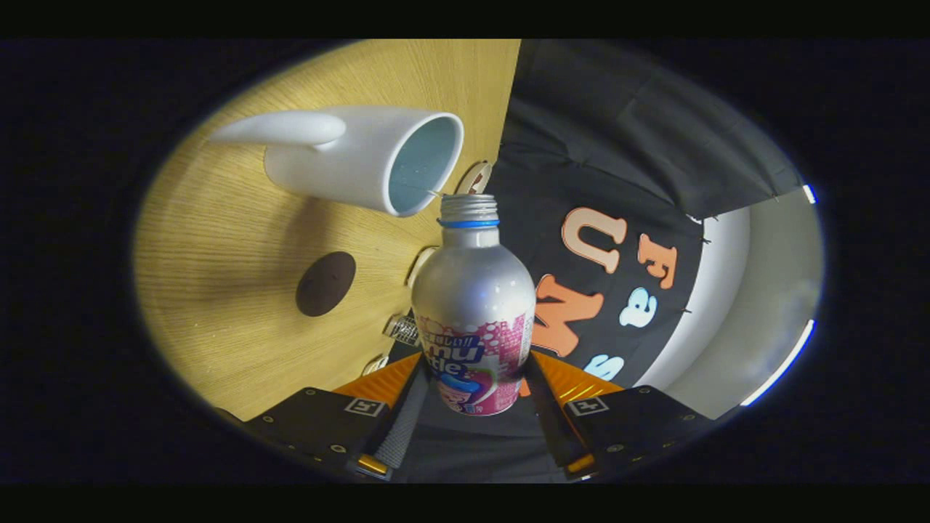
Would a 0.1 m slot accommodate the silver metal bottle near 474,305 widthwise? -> yes
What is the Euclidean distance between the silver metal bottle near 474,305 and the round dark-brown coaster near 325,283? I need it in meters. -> 0.25 m
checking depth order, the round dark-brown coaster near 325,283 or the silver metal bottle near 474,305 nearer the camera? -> the silver metal bottle
